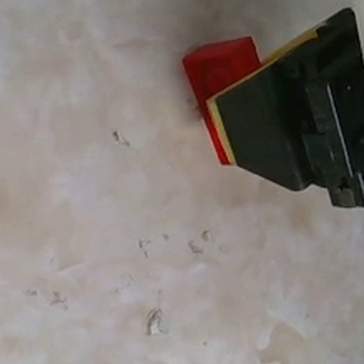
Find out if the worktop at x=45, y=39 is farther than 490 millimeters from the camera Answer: No.
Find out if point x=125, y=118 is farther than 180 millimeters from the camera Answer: Yes.
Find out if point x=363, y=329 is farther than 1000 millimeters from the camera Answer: No.
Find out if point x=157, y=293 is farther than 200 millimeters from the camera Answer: Yes.
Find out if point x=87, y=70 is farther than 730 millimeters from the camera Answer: No.
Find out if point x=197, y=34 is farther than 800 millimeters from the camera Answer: No.
